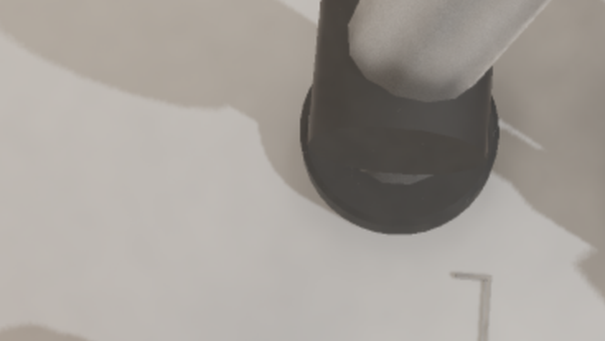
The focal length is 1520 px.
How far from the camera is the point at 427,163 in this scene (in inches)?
35.35

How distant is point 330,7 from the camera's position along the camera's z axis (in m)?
0.874

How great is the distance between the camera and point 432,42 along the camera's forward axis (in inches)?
29.23

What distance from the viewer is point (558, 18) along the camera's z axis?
1085mm

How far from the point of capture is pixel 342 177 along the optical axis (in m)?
1.028

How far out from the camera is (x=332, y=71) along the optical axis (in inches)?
33.81

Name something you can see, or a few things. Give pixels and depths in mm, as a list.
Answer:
- hex key (485,313): 1031 mm

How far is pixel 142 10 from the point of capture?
3.609 ft

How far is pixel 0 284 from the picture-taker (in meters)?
1.056

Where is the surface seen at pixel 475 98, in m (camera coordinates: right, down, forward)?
(0.098, -0.041, 0.854)
